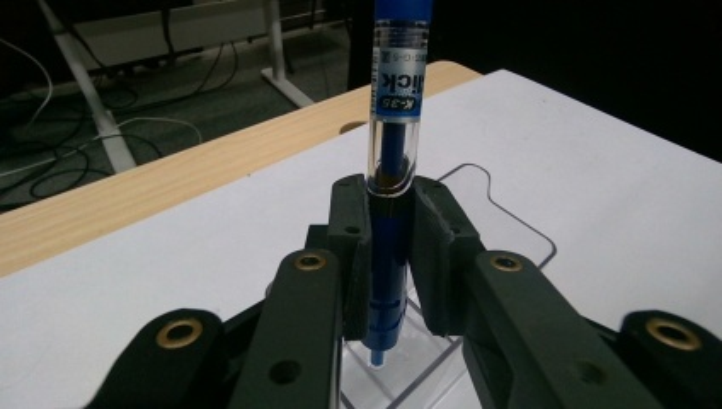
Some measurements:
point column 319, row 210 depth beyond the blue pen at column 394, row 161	0.215 m.
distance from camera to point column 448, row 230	0.080 m.
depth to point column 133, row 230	0.282 m.
